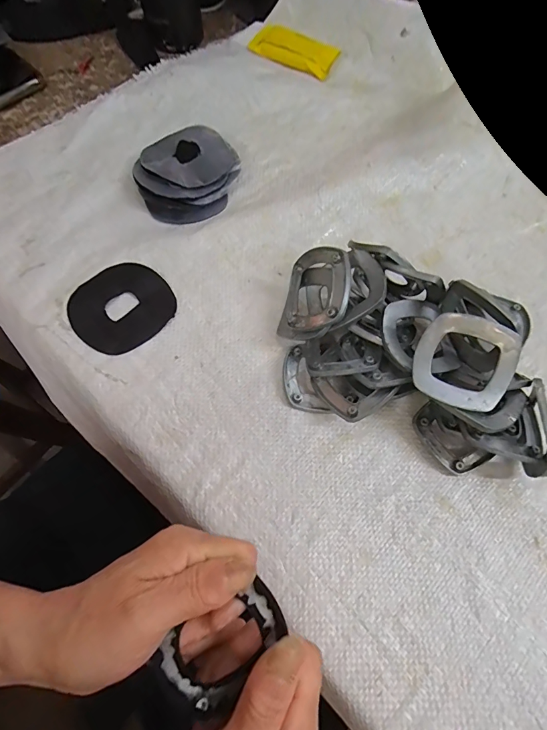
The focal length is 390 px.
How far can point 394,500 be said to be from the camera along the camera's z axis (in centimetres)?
27.0

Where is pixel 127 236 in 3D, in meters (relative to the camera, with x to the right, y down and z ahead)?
(-0.133, -0.116, 0.354)

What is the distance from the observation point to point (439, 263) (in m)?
0.35

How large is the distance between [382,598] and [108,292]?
309 mm

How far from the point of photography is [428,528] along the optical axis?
262 millimetres

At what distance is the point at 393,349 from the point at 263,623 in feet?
0.60

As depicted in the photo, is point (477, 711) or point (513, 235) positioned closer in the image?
point (477, 711)

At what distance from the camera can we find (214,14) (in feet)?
1.67

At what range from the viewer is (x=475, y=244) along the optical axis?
36.3 cm

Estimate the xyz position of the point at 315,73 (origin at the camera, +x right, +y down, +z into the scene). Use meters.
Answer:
(0.049, -0.338, 0.458)

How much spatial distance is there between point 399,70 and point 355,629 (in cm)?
55.5

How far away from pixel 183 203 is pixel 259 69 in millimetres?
215

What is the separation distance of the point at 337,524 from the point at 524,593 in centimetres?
12.8

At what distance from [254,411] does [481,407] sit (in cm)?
15.6

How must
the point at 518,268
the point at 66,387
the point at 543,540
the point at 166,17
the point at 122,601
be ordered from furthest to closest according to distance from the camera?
1. the point at 166,17
2. the point at 518,268
3. the point at 66,387
4. the point at 543,540
5. the point at 122,601

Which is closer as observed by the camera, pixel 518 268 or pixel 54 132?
pixel 518 268

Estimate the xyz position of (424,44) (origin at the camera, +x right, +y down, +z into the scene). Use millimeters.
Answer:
(170, -360, 444)

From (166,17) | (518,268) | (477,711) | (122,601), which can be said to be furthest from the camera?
(166,17)

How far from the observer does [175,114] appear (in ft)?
1.40

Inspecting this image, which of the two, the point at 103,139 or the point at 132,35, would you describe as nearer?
the point at 103,139

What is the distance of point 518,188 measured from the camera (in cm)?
39.1

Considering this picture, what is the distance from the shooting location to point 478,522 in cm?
26.5

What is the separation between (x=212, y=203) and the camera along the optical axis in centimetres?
36.9
